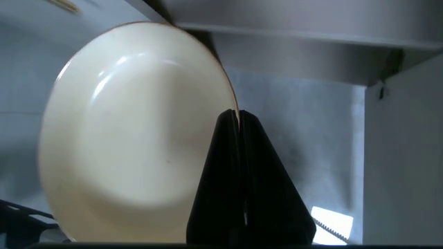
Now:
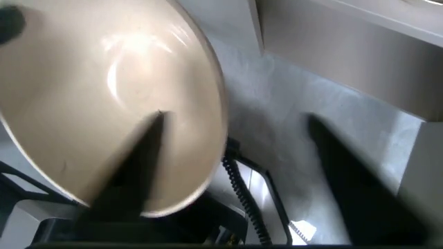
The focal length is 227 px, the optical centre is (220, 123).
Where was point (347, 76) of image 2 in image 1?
[290, 70]
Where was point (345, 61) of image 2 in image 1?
[285, 58]
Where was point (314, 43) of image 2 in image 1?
[256, 51]
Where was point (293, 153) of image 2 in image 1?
[276, 147]
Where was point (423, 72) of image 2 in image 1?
[350, 50]
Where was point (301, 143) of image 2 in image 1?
[280, 137]
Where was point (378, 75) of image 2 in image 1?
[315, 61]
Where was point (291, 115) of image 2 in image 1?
[264, 114]
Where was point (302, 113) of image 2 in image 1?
[273, 110]
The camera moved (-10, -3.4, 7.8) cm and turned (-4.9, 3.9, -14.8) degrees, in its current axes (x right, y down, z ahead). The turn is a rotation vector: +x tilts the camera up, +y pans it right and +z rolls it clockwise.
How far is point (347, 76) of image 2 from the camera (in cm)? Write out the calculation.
Match in image 1: (290, 70)
Lens distortion: small
Corrected for the turn = (290, 70) rotated by (4.9, -3.9, 14.8) degrees = (288, 68)
Shift in x = 288 - 347 = -59 px
Pixels from centre = 288 - 220 = 68 px
Depth = (focal length * move right - pixels from centre * move ahead) / shift = (227 * (-10) - 68 * 7.8) / (-59) = (-2270 - 530.4) / (-59) = -2800.4 / (-59) = 47.5 cm
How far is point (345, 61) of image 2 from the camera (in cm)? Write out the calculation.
Match in image 1: (285, 58)
Lens distortion: small
Corrected for the turn = (285, 58) rotated by (4.9, -3.9, 14.8) degrees = (287, 55)
Shift in x = 287 - 345 = -58 px
Pixels from centre = 287 - 220 = 67 px
Depth = (focal length * move right - pixels from centre * move ahead) / shift = (227 * (-10) - 67 * 7.8) / (-58) = (-2270 - 522.6) / (-58) = -2792.6 / (-58) = 48.1 cm
